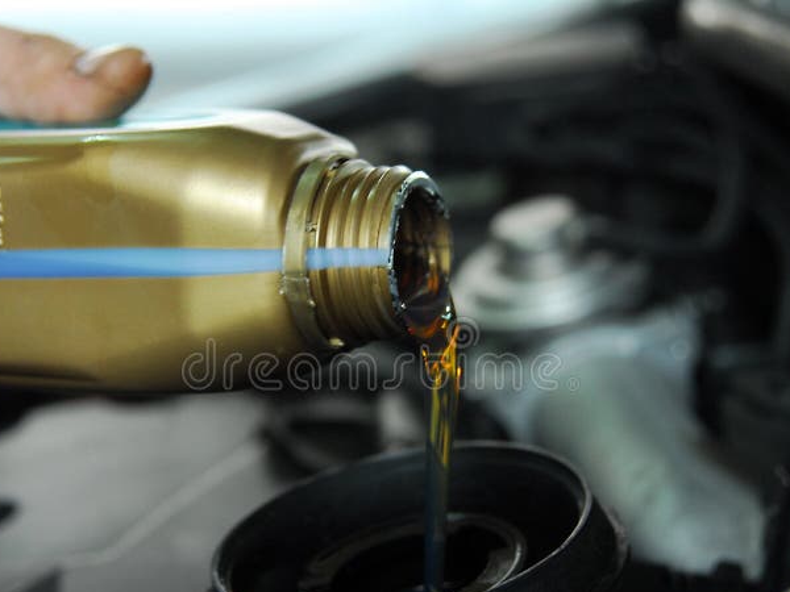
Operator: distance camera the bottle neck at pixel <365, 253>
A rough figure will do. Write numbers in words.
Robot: Thirty-four centimetres
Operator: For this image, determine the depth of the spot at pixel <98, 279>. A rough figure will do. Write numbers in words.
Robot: Thirty-six centimetres
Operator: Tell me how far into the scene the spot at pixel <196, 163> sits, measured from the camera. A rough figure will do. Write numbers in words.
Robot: Thirty-five centimetres
